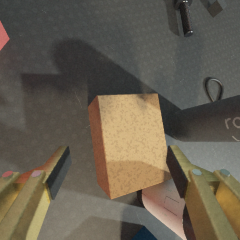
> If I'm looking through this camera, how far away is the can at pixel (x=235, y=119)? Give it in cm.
Around 14.4 cm.
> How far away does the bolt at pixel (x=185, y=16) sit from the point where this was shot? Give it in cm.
Around 25.8 cm.
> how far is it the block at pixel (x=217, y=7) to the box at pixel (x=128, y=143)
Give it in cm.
Around 36.1 cm.
